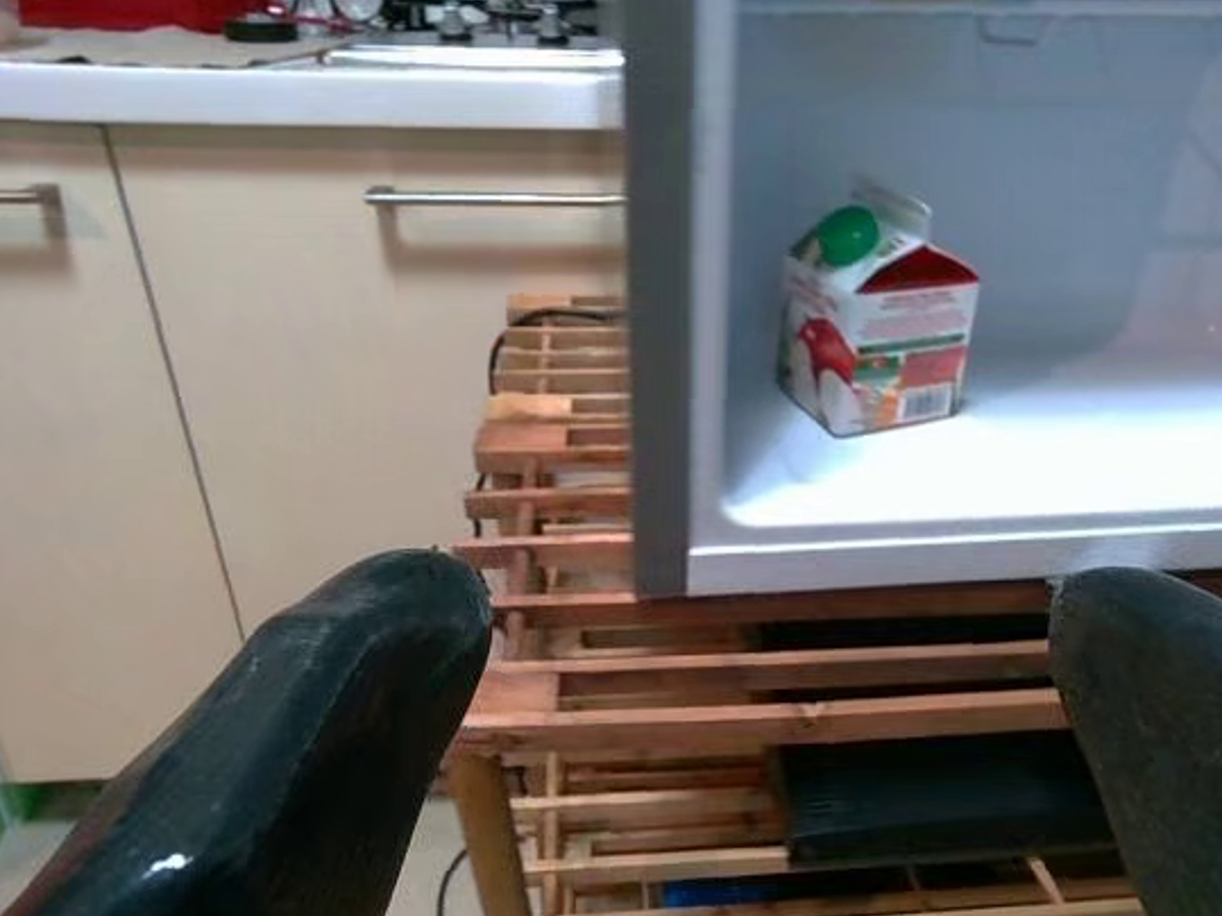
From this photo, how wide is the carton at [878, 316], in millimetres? 89 mm
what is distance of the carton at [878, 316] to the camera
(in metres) 0.411 m
